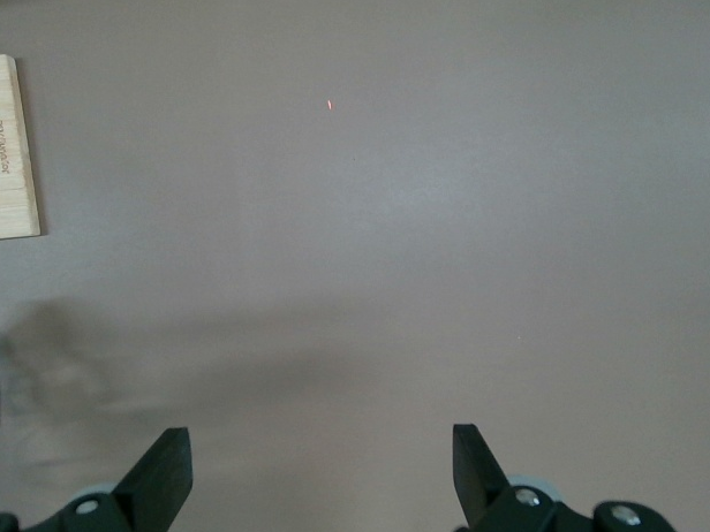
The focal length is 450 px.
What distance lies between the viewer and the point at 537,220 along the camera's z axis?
60.8cm

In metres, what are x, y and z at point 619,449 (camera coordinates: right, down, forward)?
(0.372, 0.259, 0.621)

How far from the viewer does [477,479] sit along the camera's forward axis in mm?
119

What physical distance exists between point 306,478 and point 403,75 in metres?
0.57

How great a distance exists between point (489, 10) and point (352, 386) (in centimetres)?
54.0

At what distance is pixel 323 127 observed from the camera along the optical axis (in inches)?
23.74

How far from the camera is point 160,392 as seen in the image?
618mm

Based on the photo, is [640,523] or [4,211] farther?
[4,211]

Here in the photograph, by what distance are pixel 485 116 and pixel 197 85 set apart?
0.39 meters

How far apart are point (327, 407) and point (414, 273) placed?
22.1 centimetres

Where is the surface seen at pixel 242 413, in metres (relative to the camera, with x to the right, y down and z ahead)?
(-0.157, 0.208, 0.620)

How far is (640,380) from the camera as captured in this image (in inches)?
24.28

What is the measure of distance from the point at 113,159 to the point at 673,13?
776 millimetres

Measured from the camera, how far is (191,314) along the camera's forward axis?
2.015ft

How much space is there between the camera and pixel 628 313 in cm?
61.3

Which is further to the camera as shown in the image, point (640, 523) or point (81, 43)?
point (81, 43)

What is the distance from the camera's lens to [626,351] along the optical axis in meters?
0.61

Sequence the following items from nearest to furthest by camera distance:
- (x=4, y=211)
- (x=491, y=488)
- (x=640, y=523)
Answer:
(x=640, y=523) < (x=491, y=488) < (x=4, y=211)

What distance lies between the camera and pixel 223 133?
603 millimetres

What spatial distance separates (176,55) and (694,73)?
2.279 ft

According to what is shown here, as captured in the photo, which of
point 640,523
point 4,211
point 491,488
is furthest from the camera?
point 4,211

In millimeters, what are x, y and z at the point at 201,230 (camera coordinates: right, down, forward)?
(-211, -48, 609)
